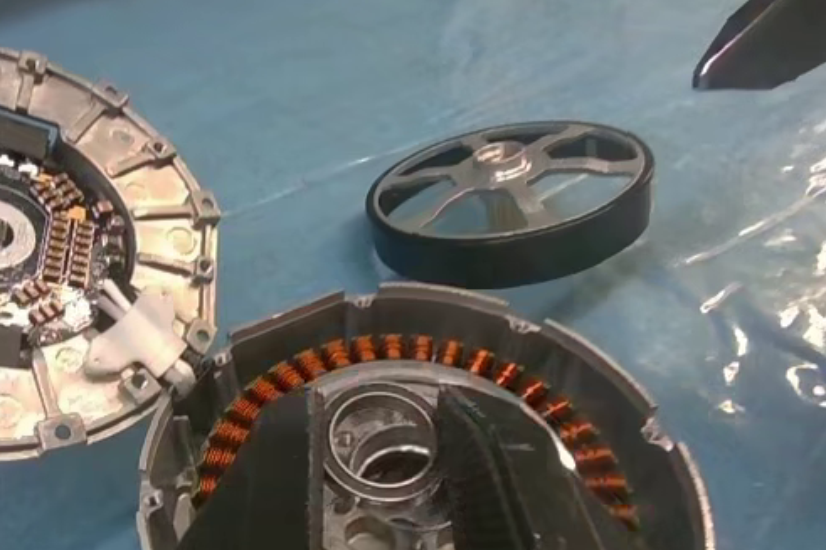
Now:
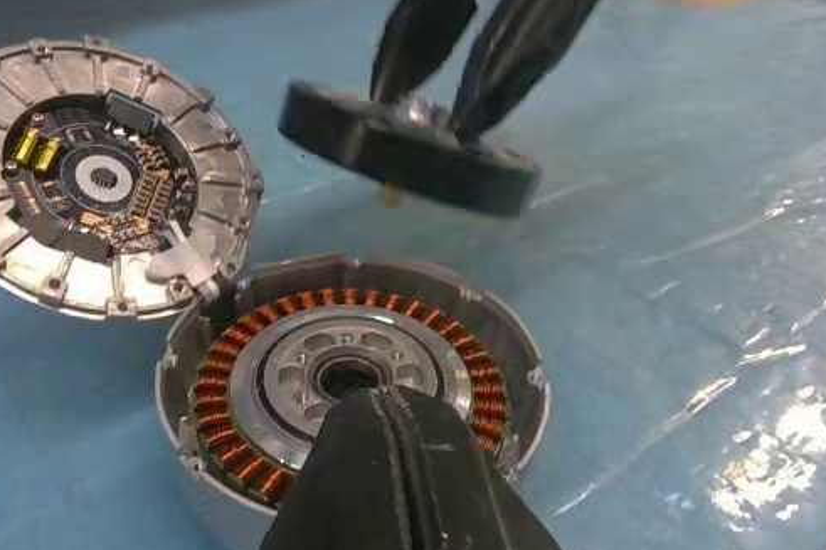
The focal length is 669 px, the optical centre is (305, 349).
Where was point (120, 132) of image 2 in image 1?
[3, 160]
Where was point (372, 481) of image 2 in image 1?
on the gripper
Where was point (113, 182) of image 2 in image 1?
[8, 237]
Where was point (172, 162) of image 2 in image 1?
[87, 195]
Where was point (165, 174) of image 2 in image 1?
[80, 213]
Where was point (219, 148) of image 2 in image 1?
[149, 167]
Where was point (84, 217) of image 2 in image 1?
out of view
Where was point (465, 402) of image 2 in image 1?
hidden
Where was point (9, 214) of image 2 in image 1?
out of view
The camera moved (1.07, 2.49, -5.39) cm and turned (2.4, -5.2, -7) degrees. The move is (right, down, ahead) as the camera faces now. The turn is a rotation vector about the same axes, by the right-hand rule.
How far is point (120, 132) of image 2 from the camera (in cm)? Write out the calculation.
Match in image 1: (3, 160)
Lens distortion: small
Corrected for the turn = (3, 160) rotated by (-2.4, 5.2, 7) degrees = (98, 166)
Disparity in y = 166 - 132 = 34 px
Pixels from centre = 166 - 349 = -183 px
Depth = (focal length * move down - pixels from centre * move ahead) / disparity = (669 * 2.49 - (-183) * (-5.39)) / 34 = (1665.81 - 986.37) / 34 = 679.44 / 34 = 20.0 cm
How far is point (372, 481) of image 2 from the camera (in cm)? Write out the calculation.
Match in image 1: it moves with the camera, so can't triangulate
Estimated depth: about 7.2 cm
